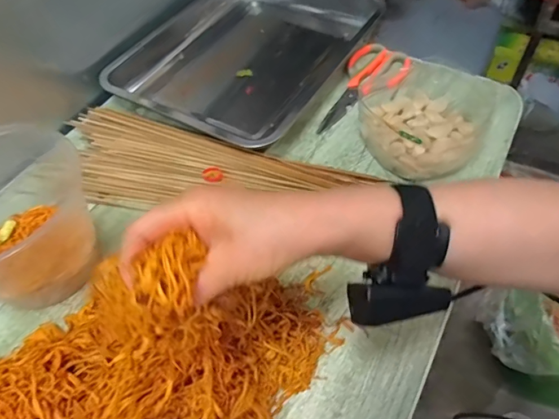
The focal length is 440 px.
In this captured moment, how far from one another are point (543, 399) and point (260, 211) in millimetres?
899

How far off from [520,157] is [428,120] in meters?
0.847

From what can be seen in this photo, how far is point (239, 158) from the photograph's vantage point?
21.57 inches

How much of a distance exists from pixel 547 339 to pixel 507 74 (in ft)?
4.209

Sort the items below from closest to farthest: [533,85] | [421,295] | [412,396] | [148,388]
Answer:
[421,295]
[148,388]
[412,396]
[533,85]

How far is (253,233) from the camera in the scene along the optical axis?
0.260m

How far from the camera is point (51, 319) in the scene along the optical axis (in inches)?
17.69

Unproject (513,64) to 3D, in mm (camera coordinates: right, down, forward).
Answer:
(880, -547, 1606)

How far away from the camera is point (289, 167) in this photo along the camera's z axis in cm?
53.1

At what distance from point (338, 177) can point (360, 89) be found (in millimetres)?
193

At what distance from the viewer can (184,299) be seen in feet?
0.819

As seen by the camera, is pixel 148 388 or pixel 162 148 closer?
pixel 148 388

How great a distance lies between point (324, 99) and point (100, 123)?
318 mm

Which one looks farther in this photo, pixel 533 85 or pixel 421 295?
pixel 533 85

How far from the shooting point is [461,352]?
90.2cm

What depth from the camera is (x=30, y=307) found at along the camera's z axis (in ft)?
1.487

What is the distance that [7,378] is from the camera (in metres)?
0.356

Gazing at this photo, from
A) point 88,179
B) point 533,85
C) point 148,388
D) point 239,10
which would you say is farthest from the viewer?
point 533,85

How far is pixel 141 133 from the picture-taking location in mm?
589

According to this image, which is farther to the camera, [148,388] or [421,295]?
[148,388]

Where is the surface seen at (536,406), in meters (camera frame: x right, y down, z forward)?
(0.538, 0.414, 0.890)

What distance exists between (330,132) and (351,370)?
317mm

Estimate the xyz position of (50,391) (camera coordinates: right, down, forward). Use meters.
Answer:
(-0.182, 0.145, 0.353)
